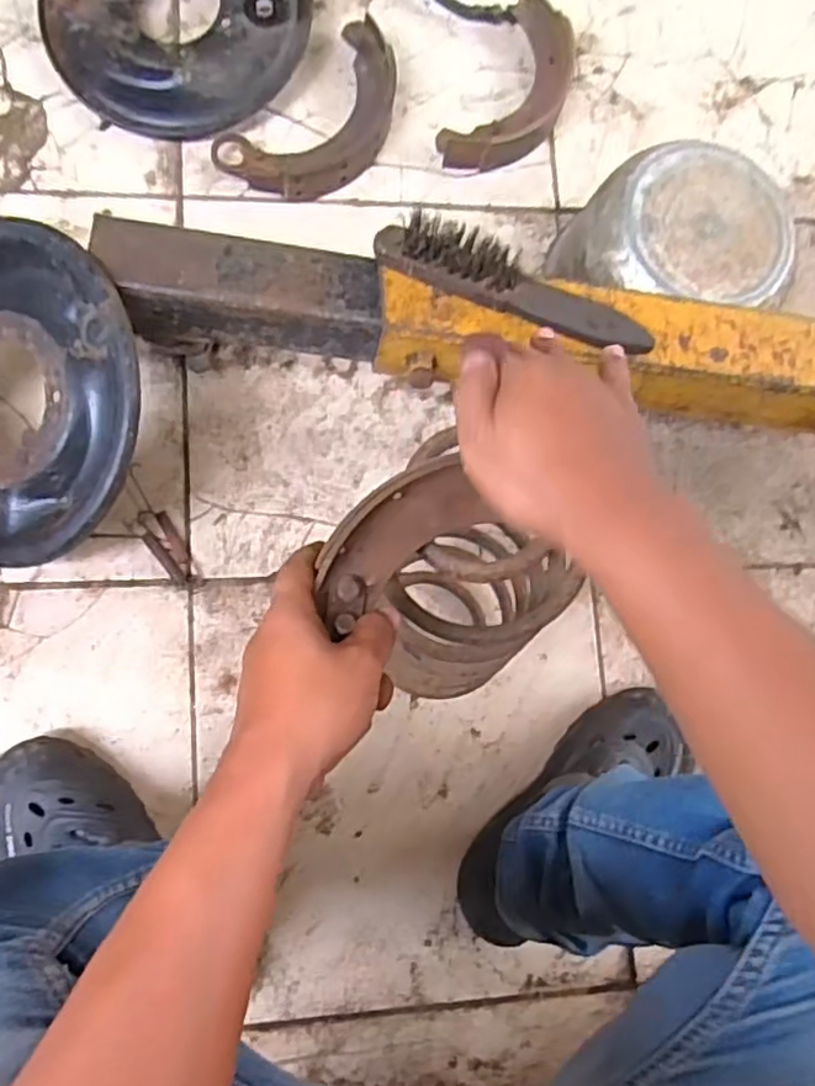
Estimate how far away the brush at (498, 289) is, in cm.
59.3
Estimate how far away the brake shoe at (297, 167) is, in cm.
79.6
